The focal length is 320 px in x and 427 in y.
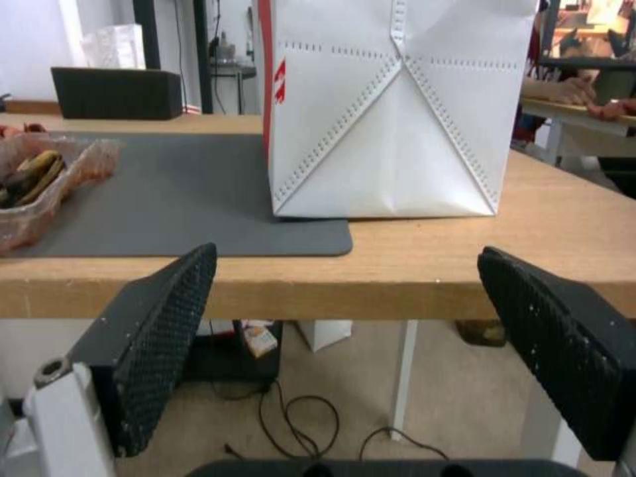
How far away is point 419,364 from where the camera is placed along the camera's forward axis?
129.5 centimetres

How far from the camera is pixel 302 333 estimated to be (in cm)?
141.4

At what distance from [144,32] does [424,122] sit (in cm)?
91.0

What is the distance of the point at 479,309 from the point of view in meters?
0.18

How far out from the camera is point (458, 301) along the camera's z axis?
0.18 m

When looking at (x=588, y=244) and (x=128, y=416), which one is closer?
(x=128, y=416)

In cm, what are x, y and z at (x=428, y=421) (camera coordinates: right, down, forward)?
(36.3, 47.0, 108.8)

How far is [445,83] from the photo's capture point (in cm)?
24.8

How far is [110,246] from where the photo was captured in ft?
0.68

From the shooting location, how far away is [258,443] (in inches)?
39.56

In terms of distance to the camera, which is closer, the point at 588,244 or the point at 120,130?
the point at 588,244

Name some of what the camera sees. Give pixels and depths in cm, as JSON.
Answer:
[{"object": "takeout bag", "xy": [385, 113], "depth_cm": 24.5}, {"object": "black tissue box", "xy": [116, 92], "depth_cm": 66.3}]

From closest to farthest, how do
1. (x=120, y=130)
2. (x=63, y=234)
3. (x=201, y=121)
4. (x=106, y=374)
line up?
(x=106, y=374) < (x=63, y=234) < (x=120, y=130) < (x=201, y=121)

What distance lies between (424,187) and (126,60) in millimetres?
705

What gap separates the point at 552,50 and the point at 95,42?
135.2 centimetres

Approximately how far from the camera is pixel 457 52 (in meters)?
0.24

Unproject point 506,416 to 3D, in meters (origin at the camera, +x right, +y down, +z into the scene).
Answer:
(0.652, 0.473, 1.124)

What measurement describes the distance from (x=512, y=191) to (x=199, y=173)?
330mm
